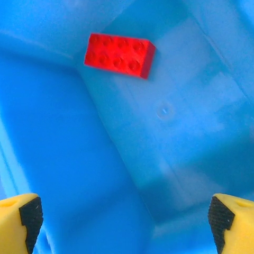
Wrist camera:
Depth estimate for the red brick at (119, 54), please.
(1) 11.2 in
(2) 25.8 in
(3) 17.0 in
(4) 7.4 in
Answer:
4
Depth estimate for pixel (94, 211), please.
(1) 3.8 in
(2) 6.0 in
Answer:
2
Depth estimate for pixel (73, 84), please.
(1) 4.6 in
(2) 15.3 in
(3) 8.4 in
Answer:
3
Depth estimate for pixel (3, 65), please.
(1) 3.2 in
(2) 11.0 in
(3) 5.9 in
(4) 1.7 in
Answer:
3
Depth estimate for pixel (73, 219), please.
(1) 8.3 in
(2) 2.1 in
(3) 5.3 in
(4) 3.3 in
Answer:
3
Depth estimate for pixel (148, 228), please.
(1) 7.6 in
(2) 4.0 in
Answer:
1
